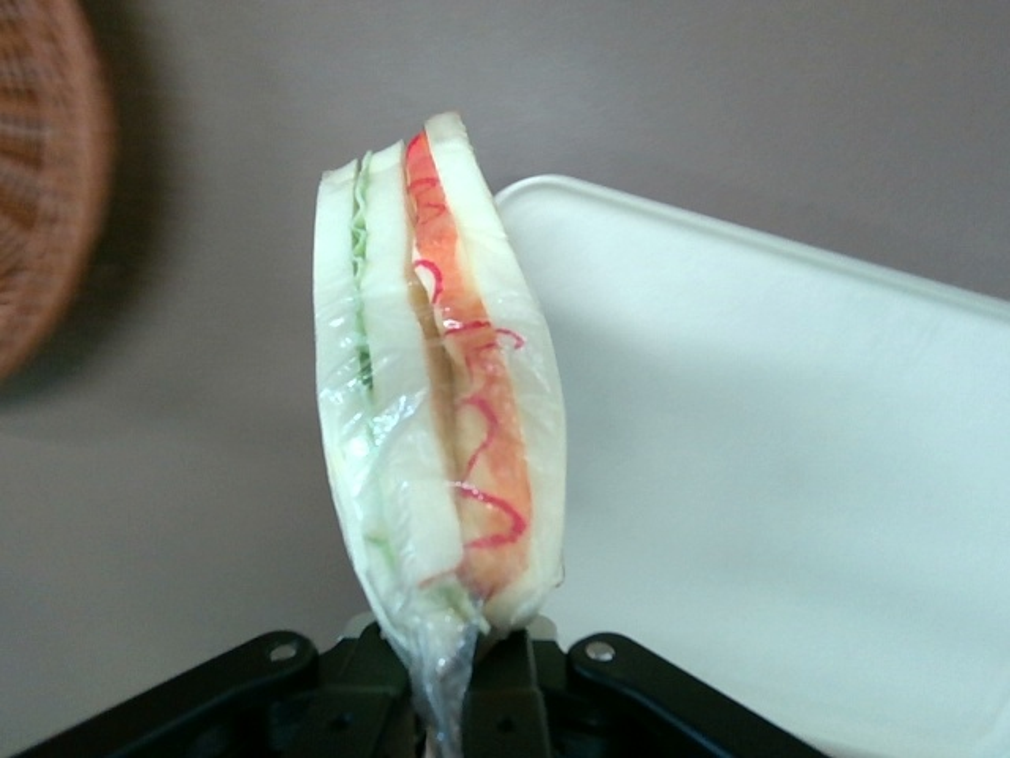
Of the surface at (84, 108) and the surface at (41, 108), the surface at (84, 108) is higher.
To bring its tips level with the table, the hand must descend 16 centimetres.
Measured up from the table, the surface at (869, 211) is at 0 centimetres.
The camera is 31 centimetres above the table.
